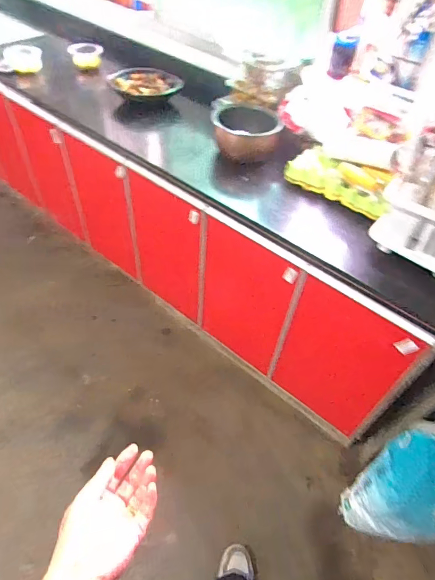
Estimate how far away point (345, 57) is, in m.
1.274
